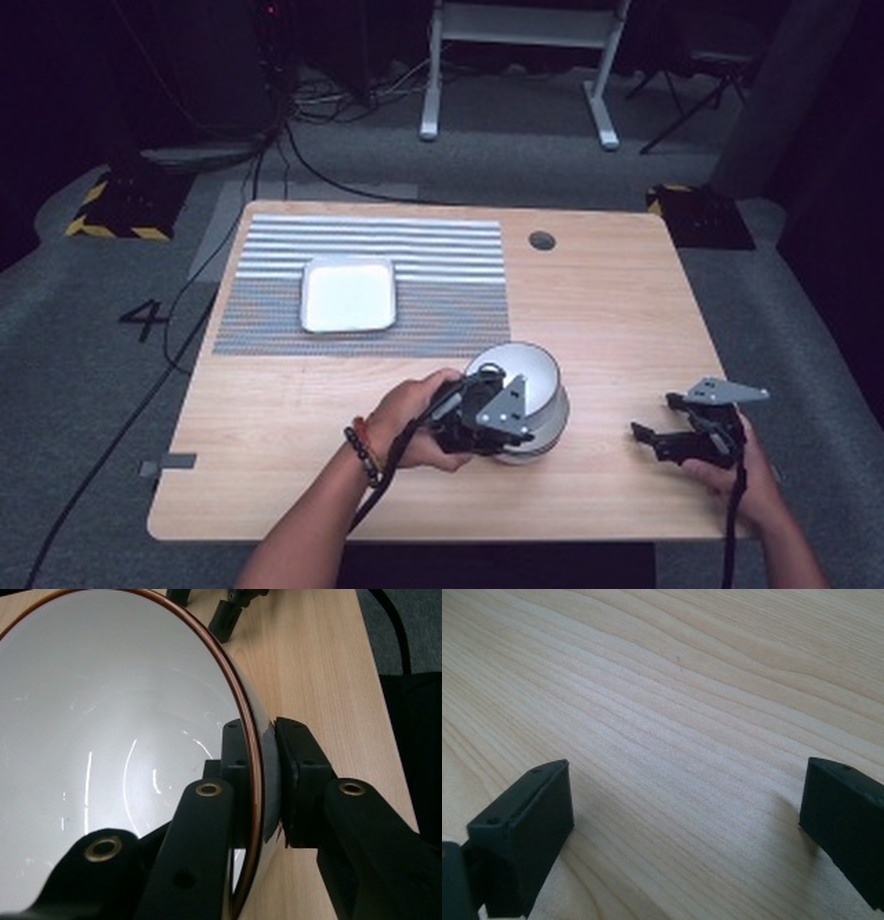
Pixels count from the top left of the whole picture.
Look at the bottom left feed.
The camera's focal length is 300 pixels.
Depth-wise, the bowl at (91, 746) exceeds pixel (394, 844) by 13 cm.
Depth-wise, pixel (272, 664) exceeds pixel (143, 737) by 8 cm.
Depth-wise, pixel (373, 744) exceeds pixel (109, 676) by 4 cm.
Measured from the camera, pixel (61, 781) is 19 cm away.
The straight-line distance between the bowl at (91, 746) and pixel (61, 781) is 3 cm.
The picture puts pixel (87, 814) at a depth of 19 cm.
